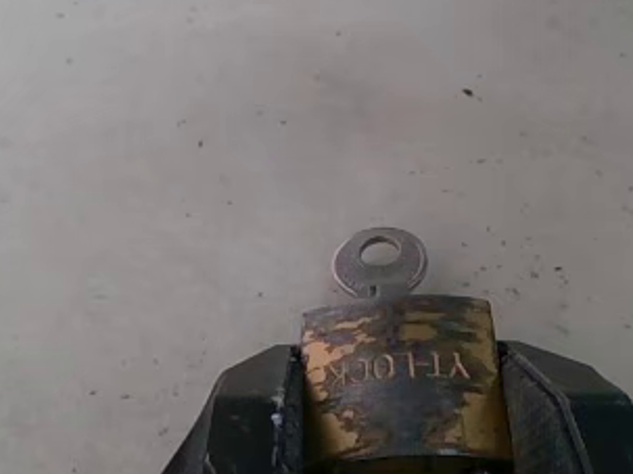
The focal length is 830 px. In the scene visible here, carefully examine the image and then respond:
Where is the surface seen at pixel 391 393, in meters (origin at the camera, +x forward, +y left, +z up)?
(0.088, -0.008, -0.017)

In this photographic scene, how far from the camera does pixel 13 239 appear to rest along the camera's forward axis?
0.12 m

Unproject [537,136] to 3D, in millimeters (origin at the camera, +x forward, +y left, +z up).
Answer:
(137, -36, 16)

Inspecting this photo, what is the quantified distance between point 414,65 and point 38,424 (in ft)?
0.29

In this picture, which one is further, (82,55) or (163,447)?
(82,55)

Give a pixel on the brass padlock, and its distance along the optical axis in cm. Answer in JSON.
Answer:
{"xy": [400, 381], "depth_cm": 8.9}

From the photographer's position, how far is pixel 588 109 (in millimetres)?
142

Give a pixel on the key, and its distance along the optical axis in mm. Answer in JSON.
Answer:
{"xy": [379, 262], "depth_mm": 117}

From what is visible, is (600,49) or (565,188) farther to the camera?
(600,49)

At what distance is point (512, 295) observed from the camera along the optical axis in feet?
0.38

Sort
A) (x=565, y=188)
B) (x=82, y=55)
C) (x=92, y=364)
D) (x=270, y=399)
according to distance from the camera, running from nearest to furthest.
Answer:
1. (x=270, y=399)
2. (x=92, y=364)
3. (x=565, y=188)
4. (x=82, y=55)

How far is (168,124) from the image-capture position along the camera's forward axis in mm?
139

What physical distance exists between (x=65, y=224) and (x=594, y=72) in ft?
0.31

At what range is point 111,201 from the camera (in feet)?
0.41

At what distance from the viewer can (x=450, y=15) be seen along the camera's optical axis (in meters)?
0.16

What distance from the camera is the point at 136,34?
0.16 m

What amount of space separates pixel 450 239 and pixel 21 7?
9.8 centimetres

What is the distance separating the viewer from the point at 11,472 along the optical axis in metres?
0.10

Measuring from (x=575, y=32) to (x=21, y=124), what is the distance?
100mm
